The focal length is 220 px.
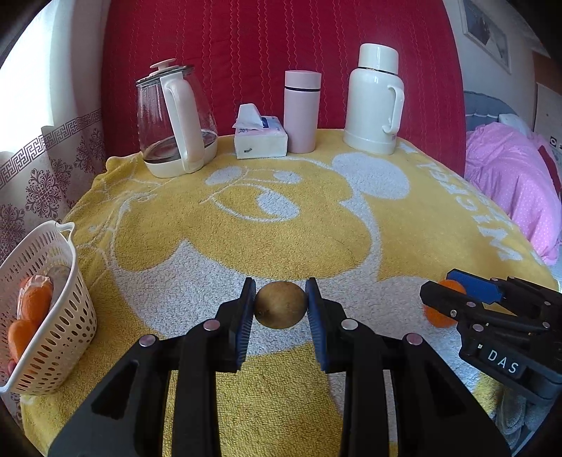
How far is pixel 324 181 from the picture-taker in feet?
0.952

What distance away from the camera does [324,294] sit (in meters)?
0.169

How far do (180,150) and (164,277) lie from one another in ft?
0.709

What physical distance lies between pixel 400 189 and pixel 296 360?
282mm

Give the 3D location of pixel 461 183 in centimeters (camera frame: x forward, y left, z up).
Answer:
(32.0, -37.8, 9.6)

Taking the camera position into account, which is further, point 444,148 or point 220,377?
point 444,148

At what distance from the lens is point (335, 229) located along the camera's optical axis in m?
0.226

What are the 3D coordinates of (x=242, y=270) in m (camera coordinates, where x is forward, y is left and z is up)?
(0.188, 0.032, -0.036)

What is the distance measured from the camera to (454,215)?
244mm

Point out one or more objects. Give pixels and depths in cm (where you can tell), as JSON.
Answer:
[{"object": "brown kiwi-like fruit", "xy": [280, 304], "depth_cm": 10.2}, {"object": "tissue pack", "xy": [259, 137], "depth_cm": 34.8}, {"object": "glass kettle", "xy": [172, 122]}, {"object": "white thermos", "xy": [374, 102], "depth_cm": 34.1}, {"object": "pink flask", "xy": [302, 113], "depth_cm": 34.0}, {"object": "patterned curtain", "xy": [41, 183]}]

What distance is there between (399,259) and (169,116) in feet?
1.245

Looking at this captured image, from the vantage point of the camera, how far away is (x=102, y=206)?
0.889 feet

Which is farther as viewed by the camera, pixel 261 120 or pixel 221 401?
pixel 261 120

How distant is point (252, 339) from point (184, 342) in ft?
0.282

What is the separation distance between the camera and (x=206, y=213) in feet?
0.802

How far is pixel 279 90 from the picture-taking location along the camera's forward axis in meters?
0.649

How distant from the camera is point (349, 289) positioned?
6.73 inches

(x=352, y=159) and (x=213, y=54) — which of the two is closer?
(x=352, y=159)
